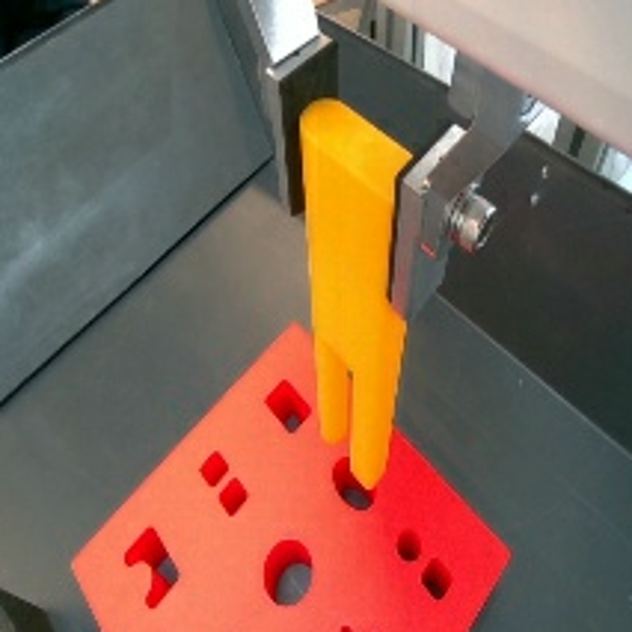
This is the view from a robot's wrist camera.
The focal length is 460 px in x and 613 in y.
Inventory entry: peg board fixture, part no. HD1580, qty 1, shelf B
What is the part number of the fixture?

HD1580

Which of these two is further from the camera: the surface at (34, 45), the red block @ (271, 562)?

the surface at (34, 45)

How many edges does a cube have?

A cube has twelve edges.

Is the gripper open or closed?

Closed on an object

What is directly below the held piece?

A red board with holes in it is below the held piece.

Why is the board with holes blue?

The board with holes isn't blue; it is red.

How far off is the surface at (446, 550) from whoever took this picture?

0.322 meters

